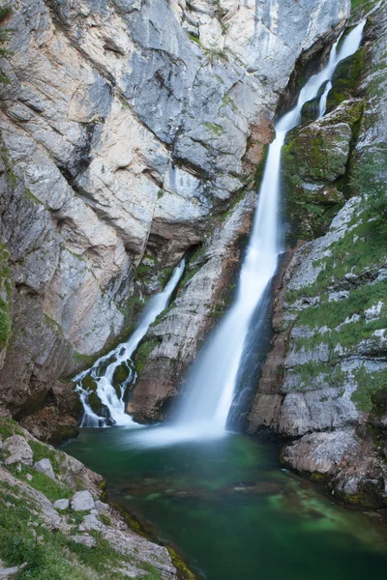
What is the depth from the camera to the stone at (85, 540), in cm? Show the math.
Edge pixels: (71, 536), (96, 544)
Real span parallel to the image plane ~ 36.2 cm
Span in the image = sqrt((96 - 71)**2 + (544 - 536)**2) = 26 px
Focal length ~ 420 px
Depth = focal length * real span / span in the image = 420 * 36.2 / 26 = 584.8 cm
